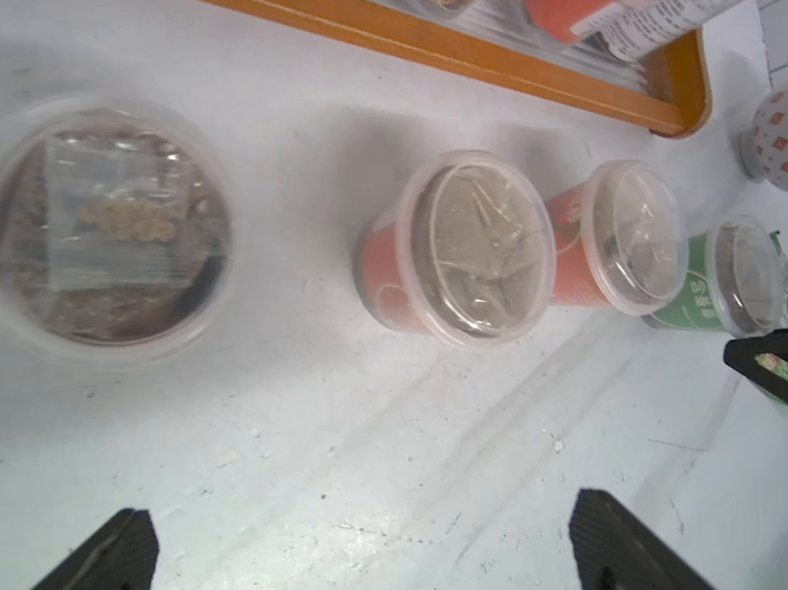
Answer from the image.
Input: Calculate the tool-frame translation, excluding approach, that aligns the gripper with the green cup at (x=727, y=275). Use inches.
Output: Go 9.7 in to the right and 1.2 in down.
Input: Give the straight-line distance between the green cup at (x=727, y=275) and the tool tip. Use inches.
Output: 12.0 in from the fingertips.
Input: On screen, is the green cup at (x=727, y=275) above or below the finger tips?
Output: The green cup at (x=727, y=275) appears above the finger tips in the photo.
